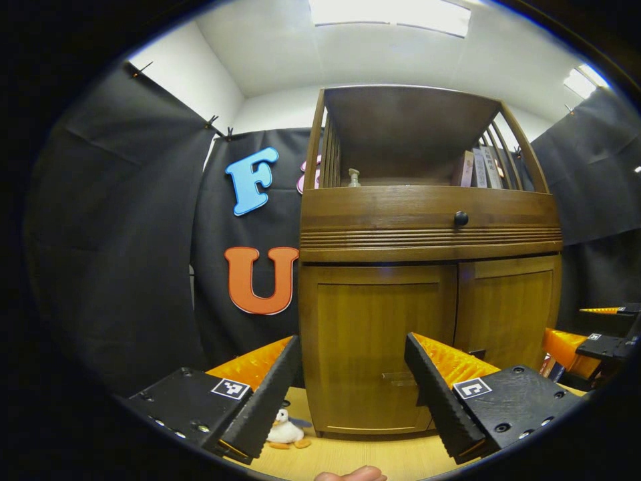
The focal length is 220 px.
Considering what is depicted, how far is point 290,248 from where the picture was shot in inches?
31.24

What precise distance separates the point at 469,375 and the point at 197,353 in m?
0.898

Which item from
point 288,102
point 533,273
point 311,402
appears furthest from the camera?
point 288,102

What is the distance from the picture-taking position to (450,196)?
314 millimetres

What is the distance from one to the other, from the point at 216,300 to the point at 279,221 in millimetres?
430

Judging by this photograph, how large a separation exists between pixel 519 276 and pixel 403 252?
0.815 ft

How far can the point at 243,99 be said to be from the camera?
1528 millimetres

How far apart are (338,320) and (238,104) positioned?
6.963 ft

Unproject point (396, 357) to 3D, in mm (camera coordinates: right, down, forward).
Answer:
(123, 235, 305)

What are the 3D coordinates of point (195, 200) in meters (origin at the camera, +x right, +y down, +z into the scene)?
(-0.501, -0.177, 0.731)

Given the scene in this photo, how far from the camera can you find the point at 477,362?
74 mm

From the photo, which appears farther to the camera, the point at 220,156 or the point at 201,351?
the point at 220,156

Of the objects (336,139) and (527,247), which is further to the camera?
(336,139)

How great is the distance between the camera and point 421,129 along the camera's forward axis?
0.599 m

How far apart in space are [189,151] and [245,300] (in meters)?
0.708

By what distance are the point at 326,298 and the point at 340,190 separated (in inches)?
8.31

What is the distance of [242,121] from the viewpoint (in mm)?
1477

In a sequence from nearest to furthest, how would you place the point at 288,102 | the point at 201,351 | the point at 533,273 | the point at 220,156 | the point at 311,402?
1. the point at 533,273
2. the point at 311,402
3. the point at 201,351
4. the point at 220,156
5. the point at 288,102

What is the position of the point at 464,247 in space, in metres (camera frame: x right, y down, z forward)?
(0.233, 0.013, 0.292)

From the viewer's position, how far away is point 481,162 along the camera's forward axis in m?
0.517

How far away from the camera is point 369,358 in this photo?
31.3cm

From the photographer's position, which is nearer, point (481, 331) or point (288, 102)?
point (481, 331)

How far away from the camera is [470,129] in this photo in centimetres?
53.3
